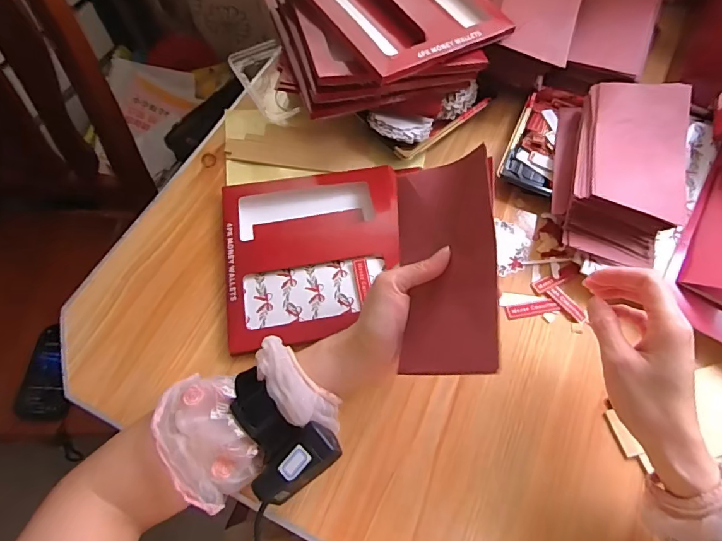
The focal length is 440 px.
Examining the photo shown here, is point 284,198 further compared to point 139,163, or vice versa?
point 139,163

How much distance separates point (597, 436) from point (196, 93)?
1.138 m

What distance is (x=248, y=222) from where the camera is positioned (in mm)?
491

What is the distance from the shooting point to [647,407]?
0.309 m

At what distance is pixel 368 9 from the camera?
51.6 cm

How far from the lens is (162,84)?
1132 millimetres

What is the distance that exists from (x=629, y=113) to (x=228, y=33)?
3.211 feet

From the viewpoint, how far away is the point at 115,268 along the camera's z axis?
48.3 centimetres

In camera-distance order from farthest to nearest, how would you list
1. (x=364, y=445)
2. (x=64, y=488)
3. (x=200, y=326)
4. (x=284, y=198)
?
(x=284, y=198) → (x=200, y=326) → (x=364, y=445) → (x=64, y=488)

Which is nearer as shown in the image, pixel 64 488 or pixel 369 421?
pixel 64 488

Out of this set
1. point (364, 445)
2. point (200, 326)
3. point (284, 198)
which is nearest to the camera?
point (364, 445)

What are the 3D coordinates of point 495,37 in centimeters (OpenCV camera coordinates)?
(15.1, -26.1, 49.2)

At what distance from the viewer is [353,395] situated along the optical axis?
0.418 meters

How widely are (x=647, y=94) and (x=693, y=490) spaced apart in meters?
0.418

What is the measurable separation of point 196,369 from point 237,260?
0.385 feet

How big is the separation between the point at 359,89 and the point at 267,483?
400 millimetres

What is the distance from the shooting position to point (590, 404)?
1.365 feet

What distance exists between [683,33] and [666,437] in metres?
0.599

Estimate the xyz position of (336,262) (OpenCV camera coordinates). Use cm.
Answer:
(-2.6, -0.8, 46.3)

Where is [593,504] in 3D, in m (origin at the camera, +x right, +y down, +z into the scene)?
(0.200, 0.202, 0.380)

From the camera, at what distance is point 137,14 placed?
1.120 m

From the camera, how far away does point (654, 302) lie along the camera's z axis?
32.7 cm

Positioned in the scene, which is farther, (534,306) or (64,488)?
(534,306)
